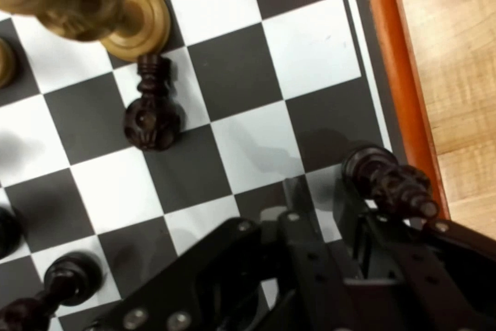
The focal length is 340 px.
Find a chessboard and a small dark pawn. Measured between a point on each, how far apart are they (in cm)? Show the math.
Chessboard: at (284, 93), depth ≈ 17.0 cm
Small dark pawn: at (151, 118), depth ≈ 15.1 cm
Offset across the image ≈ 6.3 cm
Depth offset = 17.0 - 15.1 = 1.9 cm
Straight-line distance = √(offset across the image² + depth offset²) = √(6.3² + 1.9²) = 6.6 cm
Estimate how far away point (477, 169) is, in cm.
18.9
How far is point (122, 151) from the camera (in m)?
0.18
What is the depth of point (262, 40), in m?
0.17
